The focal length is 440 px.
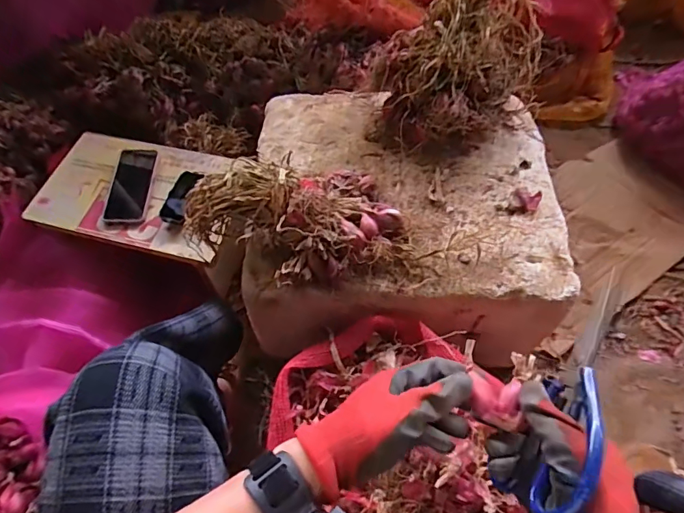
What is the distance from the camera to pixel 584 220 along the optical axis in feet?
3.271

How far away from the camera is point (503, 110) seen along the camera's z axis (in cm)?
72.2

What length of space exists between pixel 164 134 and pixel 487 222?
2.419 feet

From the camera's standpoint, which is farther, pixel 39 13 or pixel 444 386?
pixel 39 13

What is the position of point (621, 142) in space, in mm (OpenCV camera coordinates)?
(691, -284, 1139)

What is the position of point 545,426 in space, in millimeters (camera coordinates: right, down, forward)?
(146, 122, 327)

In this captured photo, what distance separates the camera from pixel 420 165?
675 mm

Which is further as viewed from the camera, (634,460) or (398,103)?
(634,460)

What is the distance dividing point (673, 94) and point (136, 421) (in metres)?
1.218

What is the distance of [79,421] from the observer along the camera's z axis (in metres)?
0.316

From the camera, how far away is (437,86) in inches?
24.48

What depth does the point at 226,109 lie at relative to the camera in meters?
0.963

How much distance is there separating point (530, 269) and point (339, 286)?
0.253m

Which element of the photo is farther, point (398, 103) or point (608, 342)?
point (608, 342)

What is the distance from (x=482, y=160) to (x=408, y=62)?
185mm

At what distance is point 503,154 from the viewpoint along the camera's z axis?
0.690 meters

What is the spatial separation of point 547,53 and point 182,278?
3.501 feet

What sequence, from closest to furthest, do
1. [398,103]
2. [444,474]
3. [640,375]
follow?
[444,474]
[398,103]
[640,375]

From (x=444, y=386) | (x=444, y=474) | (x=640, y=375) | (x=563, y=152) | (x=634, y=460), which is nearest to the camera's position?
(x=444, y=386)

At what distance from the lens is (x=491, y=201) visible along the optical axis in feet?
2.118

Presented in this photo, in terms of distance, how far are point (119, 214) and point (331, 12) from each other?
0.566m

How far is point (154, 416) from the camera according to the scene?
0.326 metres

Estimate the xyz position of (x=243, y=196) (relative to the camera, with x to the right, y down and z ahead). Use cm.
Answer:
(-12.7, -7.6, 55.0)
